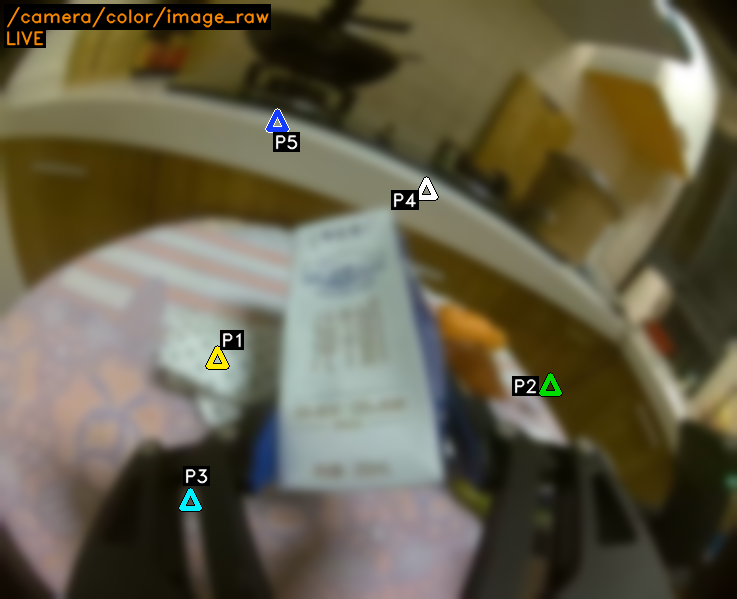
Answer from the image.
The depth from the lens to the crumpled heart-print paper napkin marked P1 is 5.2 inches.
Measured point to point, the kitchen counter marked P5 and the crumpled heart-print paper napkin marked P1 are 8.9 inches apart.
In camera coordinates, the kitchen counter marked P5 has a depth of 8.7 inches.
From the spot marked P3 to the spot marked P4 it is 12.1 inches.
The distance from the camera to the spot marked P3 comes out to 3.5 inches.
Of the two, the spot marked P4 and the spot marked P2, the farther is the spot marked P2.
